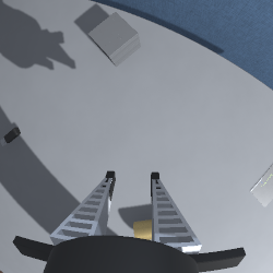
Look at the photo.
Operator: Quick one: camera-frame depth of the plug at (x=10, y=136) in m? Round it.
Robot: about 0.30 metres
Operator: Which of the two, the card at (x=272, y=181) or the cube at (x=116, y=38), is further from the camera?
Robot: the card
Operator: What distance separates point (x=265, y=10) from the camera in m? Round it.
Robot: about 0.30 metres
